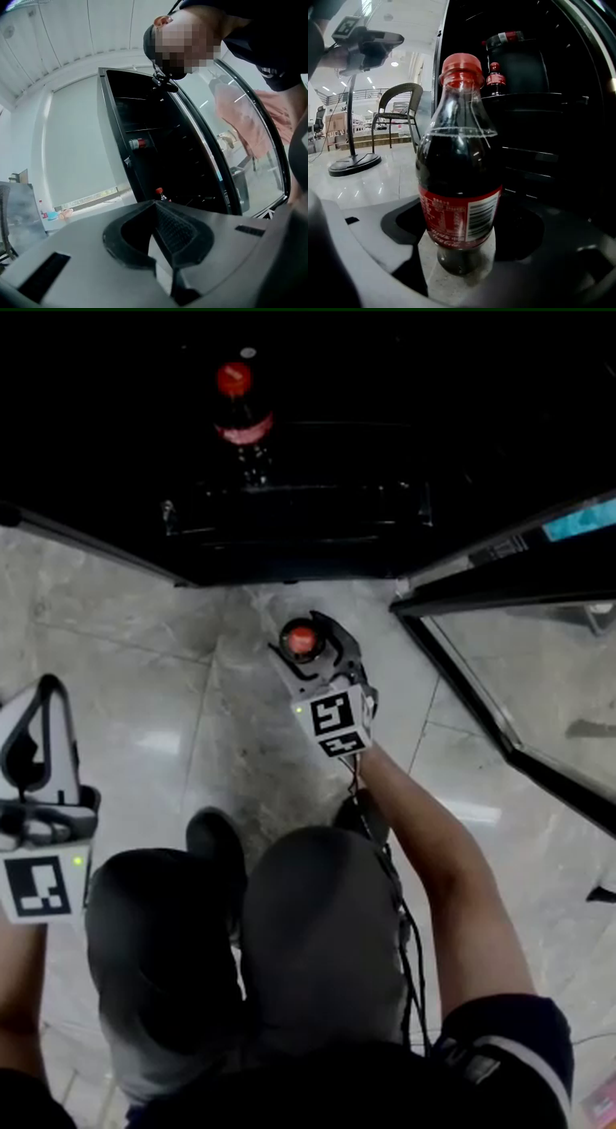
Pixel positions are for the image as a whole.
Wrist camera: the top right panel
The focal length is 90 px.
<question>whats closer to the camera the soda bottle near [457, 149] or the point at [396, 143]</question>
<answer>the soda bottle near [457, 149]</answer>
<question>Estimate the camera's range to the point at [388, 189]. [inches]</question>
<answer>10.4 inches</answer>
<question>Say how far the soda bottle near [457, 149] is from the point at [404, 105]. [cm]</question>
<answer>319.1 centimeters</answer>
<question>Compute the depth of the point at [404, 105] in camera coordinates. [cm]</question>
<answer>226.0 centimeters</answer>
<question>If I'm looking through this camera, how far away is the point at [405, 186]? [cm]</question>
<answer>29.5 centimeters</answer>
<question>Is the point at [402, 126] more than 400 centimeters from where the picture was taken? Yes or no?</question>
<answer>no</answer>
